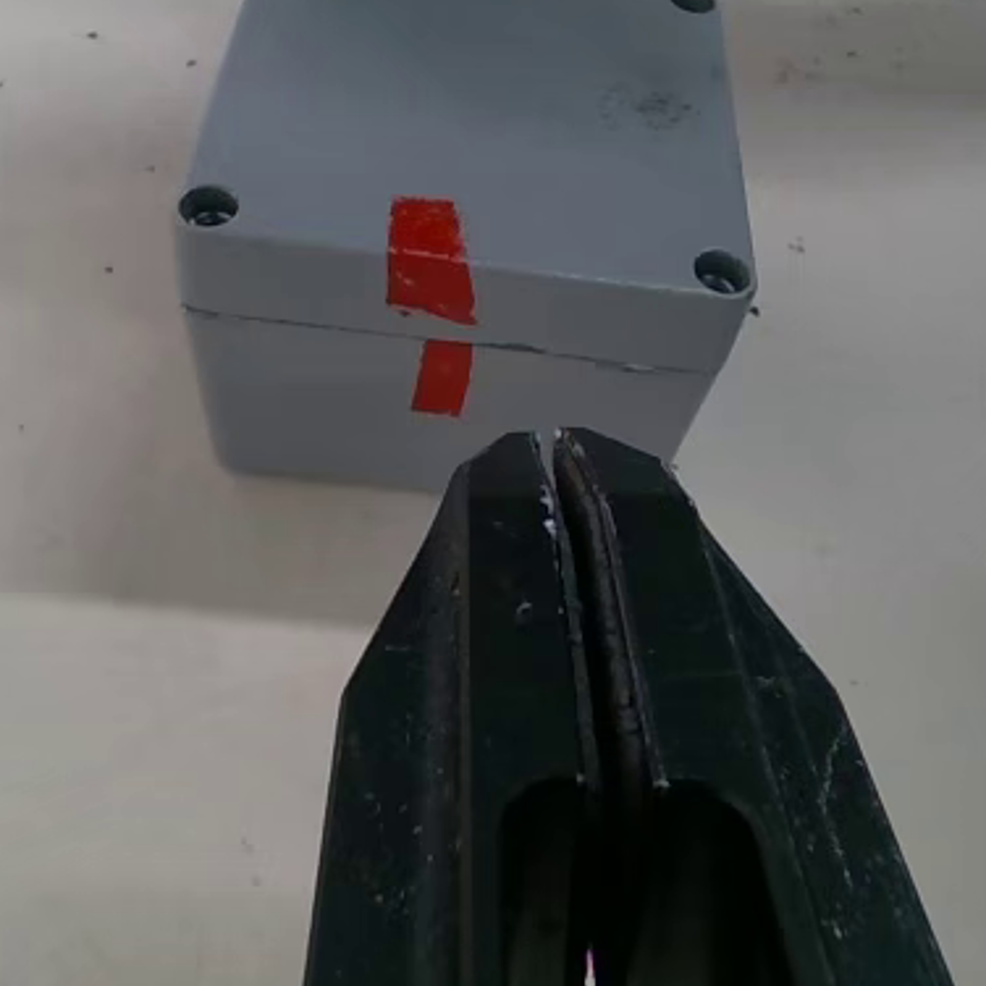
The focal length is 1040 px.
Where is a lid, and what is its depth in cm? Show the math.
Position in the image: (475, 119)
Edge pixels: (208, 116), (744, 183)
Size in pixels = sqrt((744 - 208)**2 + (183 - 116)**2) = 540 px
True size ~ 7.5 cm
Depth = focal length * true size / size in pixels = 1040 * 7.5 / 540 = 14.4 cm
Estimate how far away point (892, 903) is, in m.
0.056
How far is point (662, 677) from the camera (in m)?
0.063
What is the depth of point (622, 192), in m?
0.142
